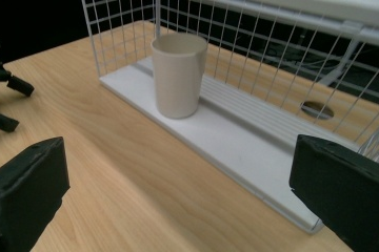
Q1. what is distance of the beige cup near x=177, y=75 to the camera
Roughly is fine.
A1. ~28 cm.

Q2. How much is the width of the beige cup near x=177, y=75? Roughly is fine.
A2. ~6 cm.

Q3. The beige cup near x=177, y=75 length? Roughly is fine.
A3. ~12 cm.

